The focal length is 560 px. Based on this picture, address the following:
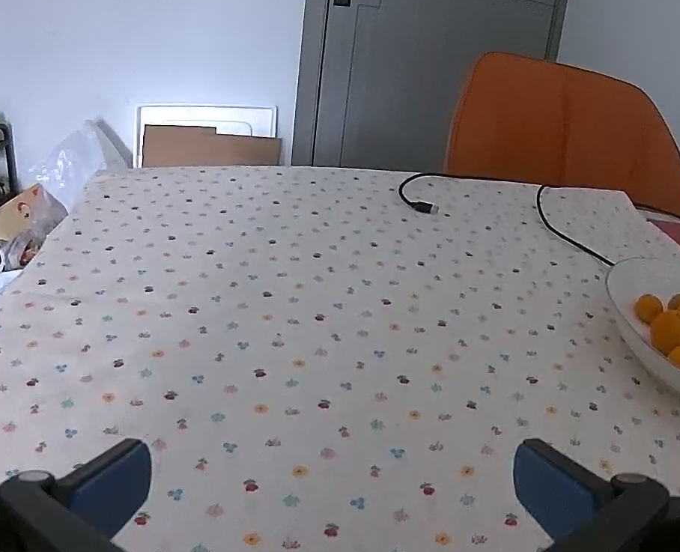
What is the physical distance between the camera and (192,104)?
5.670 feet

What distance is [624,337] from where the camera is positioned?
1.215 ft

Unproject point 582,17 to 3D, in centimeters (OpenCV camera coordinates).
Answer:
(80.0, -87.1, 159.2)

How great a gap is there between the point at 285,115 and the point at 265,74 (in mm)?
156

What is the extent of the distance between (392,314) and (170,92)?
1.554 metres

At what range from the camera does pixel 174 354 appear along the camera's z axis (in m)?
0.336

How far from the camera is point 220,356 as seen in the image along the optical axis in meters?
0.341

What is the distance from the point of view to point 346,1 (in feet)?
5.301

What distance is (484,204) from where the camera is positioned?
2.015 feet

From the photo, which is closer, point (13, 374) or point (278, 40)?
point (13, 374)

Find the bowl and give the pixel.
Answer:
[621, 299]

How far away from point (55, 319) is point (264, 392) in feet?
0.535

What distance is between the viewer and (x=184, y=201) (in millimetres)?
544

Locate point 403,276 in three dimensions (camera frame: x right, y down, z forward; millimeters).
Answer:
(51, 0, 453)

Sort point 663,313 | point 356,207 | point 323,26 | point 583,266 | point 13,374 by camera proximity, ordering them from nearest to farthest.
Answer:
1. point 13,374
2. point 663,313
3. point 583,266
4. point 356,207
5. point 323,26

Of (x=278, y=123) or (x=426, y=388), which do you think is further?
(x=278, y=123)

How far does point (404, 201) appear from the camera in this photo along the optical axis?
597 millimetres

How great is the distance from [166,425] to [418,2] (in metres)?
1.700
